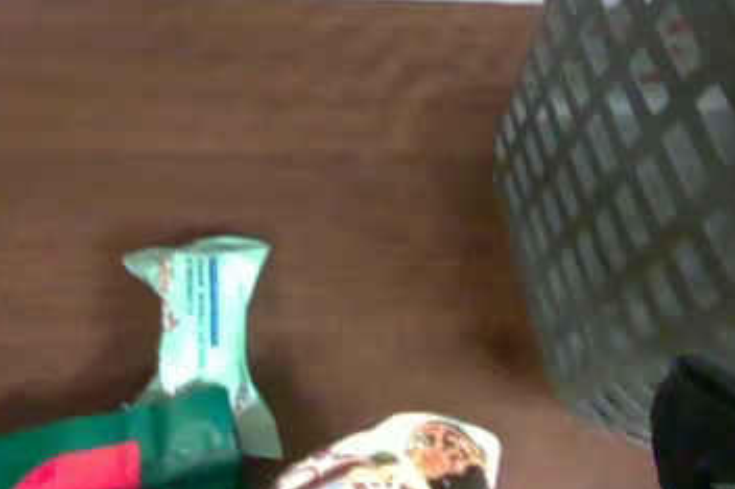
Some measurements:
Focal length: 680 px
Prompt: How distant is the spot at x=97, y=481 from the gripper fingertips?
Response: about 26.9 centimetres

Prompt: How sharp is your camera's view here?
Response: Rather blurry, with little fine detail.

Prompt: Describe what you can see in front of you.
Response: A brown wood-grain surface holds a few wrapped items, including a pale green twisted-looking packet, a dark green and red one, and a white one with printed pictures, the last two cut off by the bottom edge. A grey basket with a lattice of holes stands on the right, and a dark object pokes in at the lower right.

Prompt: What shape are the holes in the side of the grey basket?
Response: They are roughly diamond-shaped or slanted four-sided openings.

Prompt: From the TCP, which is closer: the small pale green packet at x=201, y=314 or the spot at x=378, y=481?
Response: the spot at x=378, y=481

